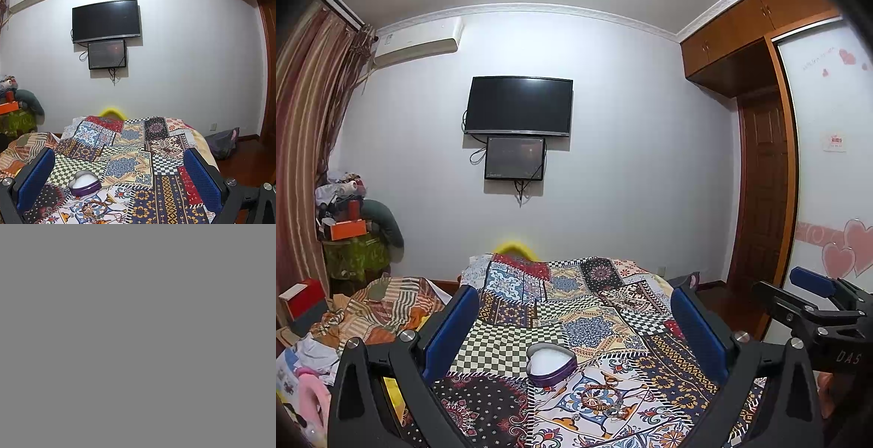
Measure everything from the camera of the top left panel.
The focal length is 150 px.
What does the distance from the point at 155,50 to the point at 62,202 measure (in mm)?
1504

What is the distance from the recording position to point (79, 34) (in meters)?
1.36

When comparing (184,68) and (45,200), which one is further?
(184,68)

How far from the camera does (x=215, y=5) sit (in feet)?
4.32

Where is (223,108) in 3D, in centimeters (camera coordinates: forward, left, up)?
(163.4, -105.0, 2.6)

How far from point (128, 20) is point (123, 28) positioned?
0.10 m

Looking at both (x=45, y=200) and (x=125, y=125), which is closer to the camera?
(x=45, y=200)

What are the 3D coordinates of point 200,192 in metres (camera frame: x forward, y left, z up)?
(0.089, -0.046, -0.056)

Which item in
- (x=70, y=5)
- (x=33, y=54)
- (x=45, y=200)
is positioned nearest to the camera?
(x=45, y=200)

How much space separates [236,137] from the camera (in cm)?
141.1

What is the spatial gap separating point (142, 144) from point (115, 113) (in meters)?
0.98

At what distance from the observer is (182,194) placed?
365 millimetres

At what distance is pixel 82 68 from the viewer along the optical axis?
1.53 meters

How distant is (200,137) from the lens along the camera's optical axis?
0.80 m

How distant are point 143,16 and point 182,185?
156.6 cm

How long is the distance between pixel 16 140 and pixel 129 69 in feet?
4.28

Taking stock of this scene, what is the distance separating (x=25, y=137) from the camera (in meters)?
1.05

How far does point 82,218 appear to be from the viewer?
10.55 inches

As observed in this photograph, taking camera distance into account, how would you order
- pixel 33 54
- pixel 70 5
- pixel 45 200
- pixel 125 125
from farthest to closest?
1. pixel 33 54
2. pixel 70 5
3. pixel 125 125
4. pixel 45 200

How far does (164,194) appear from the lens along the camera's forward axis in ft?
1.25

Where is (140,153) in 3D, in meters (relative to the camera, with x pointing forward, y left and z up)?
(0.623, -0.011, -0.171)

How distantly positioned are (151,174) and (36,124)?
184.9 cm

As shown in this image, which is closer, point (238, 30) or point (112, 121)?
point (112, 121)
